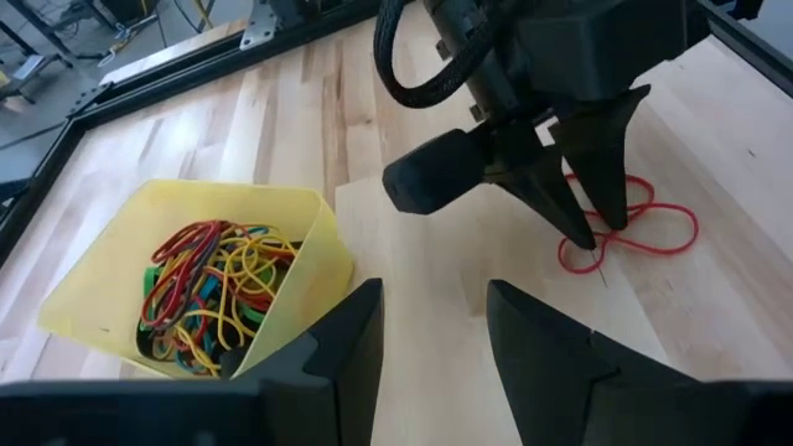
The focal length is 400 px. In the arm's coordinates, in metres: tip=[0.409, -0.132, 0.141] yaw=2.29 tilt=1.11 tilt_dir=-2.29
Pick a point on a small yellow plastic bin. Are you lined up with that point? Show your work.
Small yellow plastic bin: at (89, 311)
Where the gripper would land if lowered straight down: (487, 429)
Offset right in the picture ≈ -0.275 m
Offset up in the picture ≈ 0.090 m
Picture right, in the arm's axes = (cos(yaw), sin(yaw)) = (cos(2.29), sin(2.29)) = (-0.659, 0.752)
Picture up, in the arm's axes = (-sin(yaw), cos(yaw)) = (-0.752, -0.659)
Move = offset right × picture right + offset up × picture up = -0.275 × (-0.659, 0.752) + 0.090 × (-0.752, -0.659) = (0.114, -0.266) m
Goal = tip + move = (0.409, -0.132) + (0.114, -0.266) = (0.523, -0.398) m
Length of the move = √(0.114² + (-0.266)²) = 0.289 m
Lined up (within 0.02 m)? 0.289 ≥ 0.02, so no
